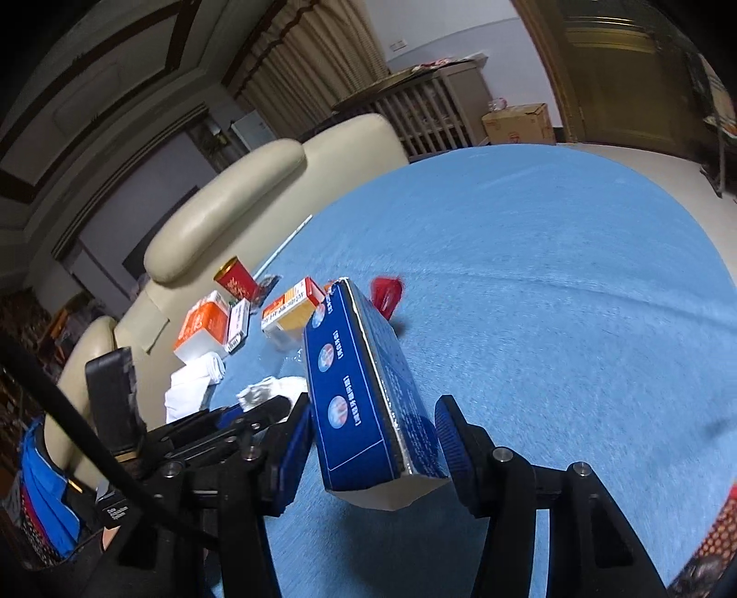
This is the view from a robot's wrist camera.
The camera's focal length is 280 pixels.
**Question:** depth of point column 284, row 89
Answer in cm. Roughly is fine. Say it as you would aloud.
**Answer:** two hundred sixty centimetres

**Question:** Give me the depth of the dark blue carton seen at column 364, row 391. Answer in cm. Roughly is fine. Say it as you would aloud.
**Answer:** ten centimetres

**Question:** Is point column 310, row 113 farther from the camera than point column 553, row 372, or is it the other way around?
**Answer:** point column 310, row 113

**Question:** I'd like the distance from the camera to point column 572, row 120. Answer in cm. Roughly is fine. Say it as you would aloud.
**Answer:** one hundred thirty-five centimetres

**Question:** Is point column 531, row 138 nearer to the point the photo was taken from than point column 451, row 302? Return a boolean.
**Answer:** false

